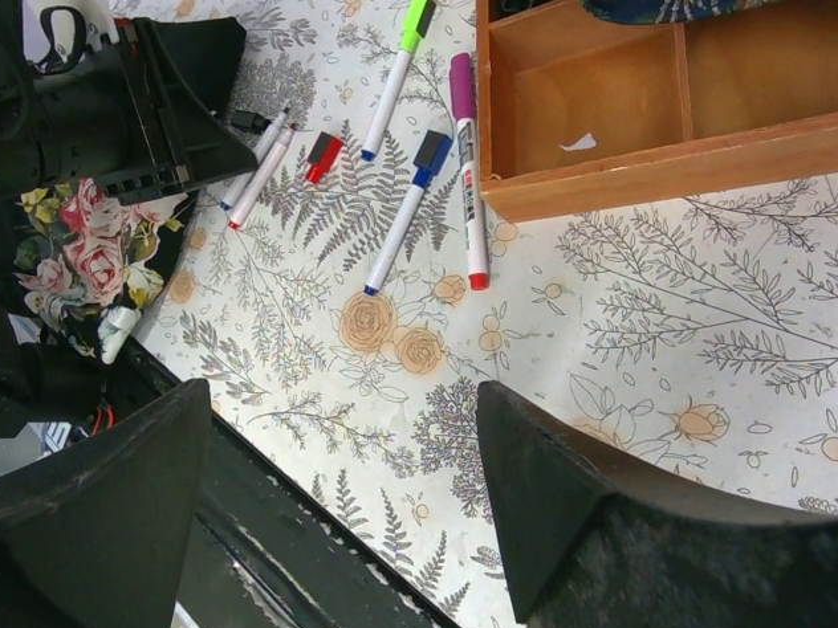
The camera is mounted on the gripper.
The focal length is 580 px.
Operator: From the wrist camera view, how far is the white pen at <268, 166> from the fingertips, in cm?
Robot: 30.3 cm
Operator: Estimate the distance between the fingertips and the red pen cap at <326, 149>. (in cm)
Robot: 26.7 cm
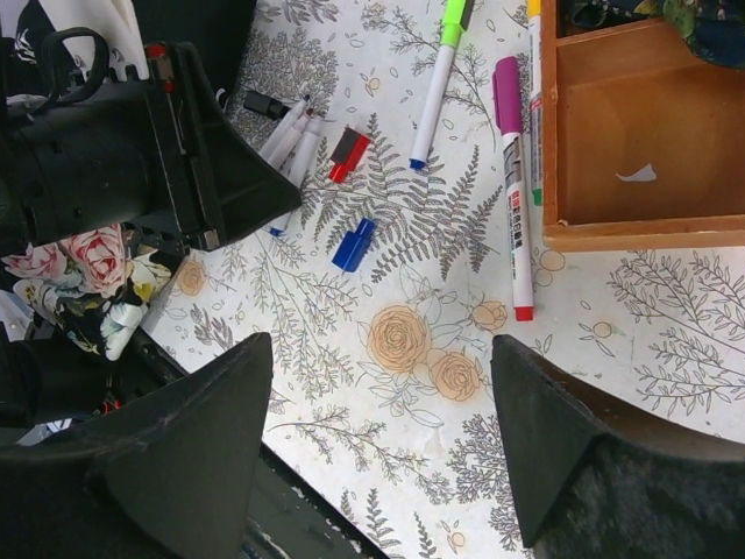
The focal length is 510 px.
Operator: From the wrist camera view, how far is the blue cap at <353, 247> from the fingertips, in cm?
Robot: 16.1 cm
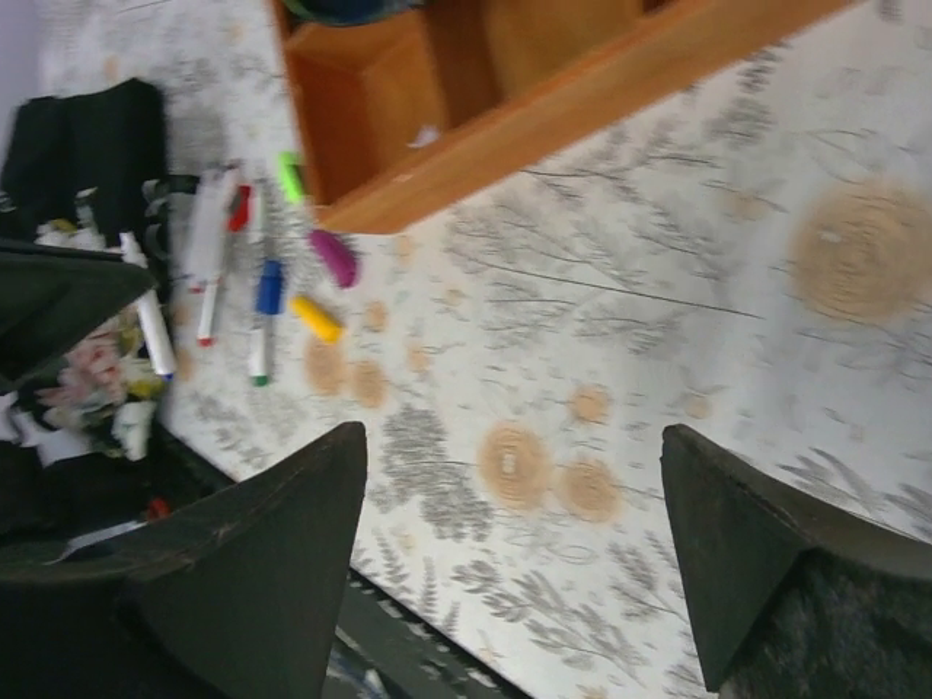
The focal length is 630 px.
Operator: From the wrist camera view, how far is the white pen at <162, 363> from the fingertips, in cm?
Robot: 38.5 cm
